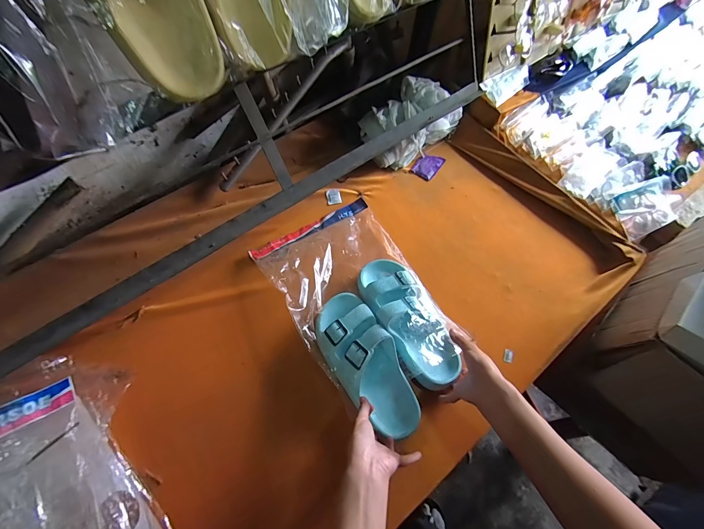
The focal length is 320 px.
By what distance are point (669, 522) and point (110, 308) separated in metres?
1.414

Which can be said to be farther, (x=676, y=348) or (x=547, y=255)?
(x=547, y=255)

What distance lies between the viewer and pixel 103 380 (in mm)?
506

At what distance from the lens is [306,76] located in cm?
65.6

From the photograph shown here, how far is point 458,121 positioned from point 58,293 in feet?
2.988

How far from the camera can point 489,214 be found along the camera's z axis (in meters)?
0.711

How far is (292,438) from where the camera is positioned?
51.4 cm

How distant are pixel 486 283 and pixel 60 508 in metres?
0.737

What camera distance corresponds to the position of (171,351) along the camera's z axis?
0.553 meters

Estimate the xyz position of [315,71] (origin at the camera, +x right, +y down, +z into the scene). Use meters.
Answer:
(-0.075, -0.394, 0.657)

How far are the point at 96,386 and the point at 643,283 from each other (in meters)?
0.938

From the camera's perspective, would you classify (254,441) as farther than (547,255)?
No

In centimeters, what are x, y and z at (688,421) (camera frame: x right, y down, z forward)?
(47.9, 22.3, 45.8)

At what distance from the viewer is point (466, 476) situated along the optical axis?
1.039 m

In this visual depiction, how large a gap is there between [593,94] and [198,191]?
105.1cm

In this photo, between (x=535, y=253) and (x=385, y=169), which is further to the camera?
(x=385, y=169)

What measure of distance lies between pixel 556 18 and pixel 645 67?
0.366m

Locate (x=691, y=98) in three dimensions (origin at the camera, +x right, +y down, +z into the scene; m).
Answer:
(0.909, -0.444, 0.861)

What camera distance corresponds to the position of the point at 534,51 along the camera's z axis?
834 millimetres

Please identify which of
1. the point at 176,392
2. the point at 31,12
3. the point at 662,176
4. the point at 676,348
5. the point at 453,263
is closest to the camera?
the point at 31,12

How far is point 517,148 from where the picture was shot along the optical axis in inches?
31.25

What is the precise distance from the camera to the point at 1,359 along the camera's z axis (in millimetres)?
433

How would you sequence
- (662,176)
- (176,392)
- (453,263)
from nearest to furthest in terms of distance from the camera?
(176,392), (453,263), (662,176)
